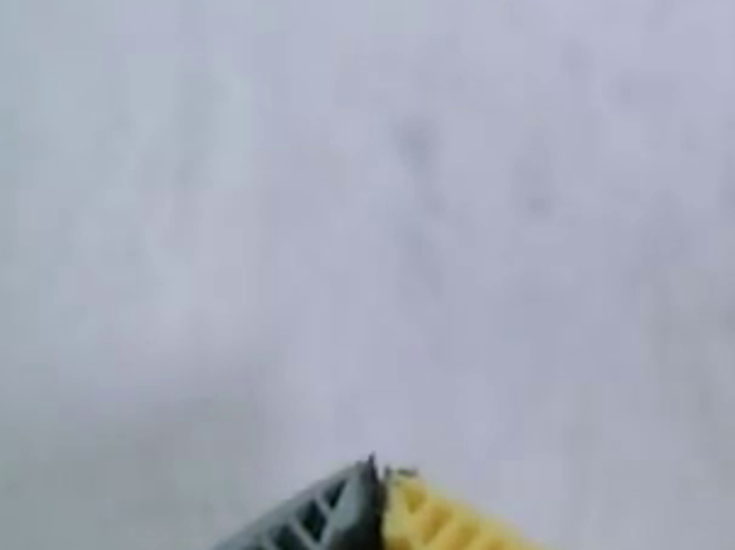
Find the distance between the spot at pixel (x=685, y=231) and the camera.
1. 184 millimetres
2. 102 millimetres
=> 1
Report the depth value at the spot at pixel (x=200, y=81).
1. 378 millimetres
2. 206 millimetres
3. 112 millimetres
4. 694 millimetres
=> 2
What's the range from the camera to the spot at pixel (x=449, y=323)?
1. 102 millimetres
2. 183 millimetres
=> 2
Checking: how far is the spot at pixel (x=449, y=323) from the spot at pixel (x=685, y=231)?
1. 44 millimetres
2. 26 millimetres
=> 1
